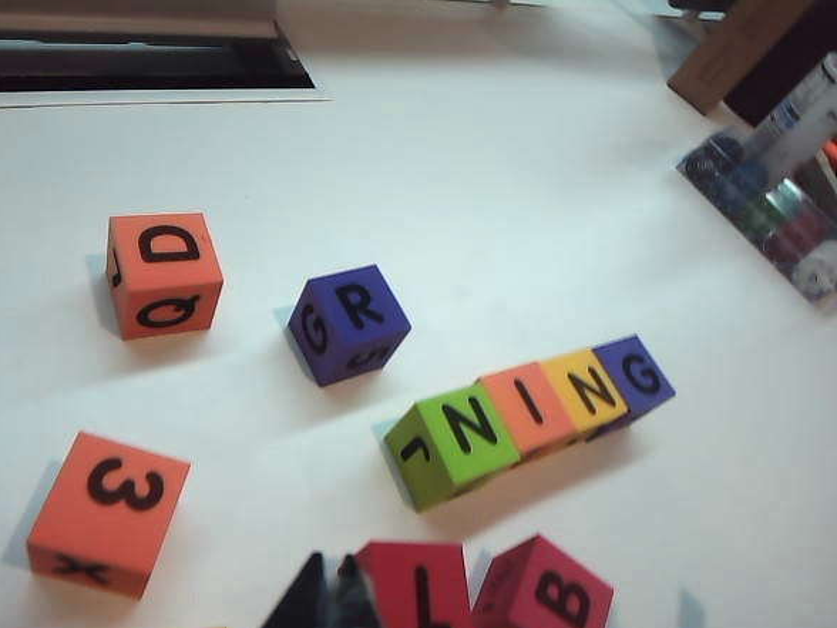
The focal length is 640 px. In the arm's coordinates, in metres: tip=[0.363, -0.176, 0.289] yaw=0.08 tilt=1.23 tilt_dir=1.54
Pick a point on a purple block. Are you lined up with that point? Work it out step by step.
Purple block: at (627, 360)
Where the gripper would land if lowered straight down: below the picture
Error right in the picture: about 0.243 m
Error up in the picture: about 0.245 m
Picture right, in the arm's axes = (cos(yaw), sin(yaw)) = (cos(0.08), sin(0.08)) = (0.997, 0.080)
Picture up, in the arm's axes = (-sin(yaw), cos(yaw)) = (-0.080, 0.997)
Move = error right * picture right + error up * picture up = 0.243 * (0.997, 0.080) + 0.245 * (-0.080, 0.997) = (0.223, 0.264) m
Target = tip + move = (0.363, -0.176) + (0.223, 0.264) = (0.586, 0.088) m
Length of the move = sqrt(0.223^2 + 0.264^2) = 0.346 m
Lined up (within 0.02 m)? 0.346 >= 0.02, so no
